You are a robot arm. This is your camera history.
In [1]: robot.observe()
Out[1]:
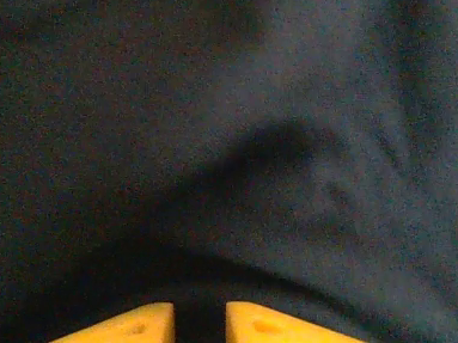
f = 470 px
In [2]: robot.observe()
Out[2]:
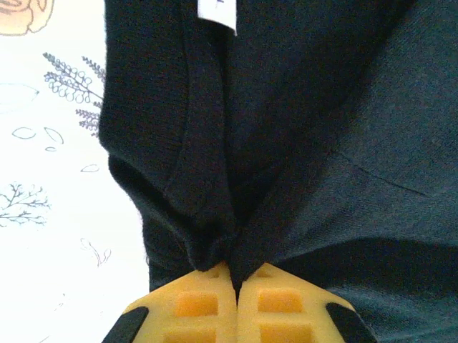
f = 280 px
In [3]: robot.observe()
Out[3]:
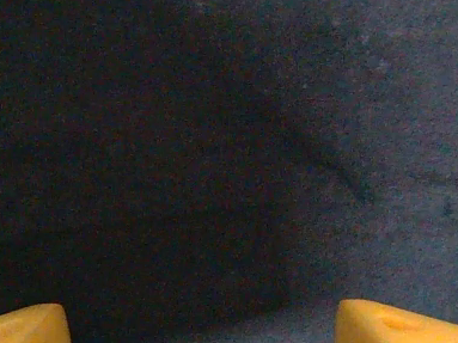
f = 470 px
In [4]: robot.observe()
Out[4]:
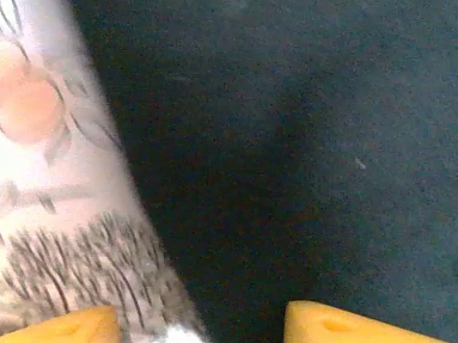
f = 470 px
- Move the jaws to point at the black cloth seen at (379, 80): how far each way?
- Right 4.2 centimetres and up 4.0 centimetres.
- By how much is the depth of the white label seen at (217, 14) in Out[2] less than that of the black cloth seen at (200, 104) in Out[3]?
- 2.2 centimetres.
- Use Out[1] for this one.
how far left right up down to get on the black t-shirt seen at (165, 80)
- Left 0.8 centimetres and up 4.0 centimetres.
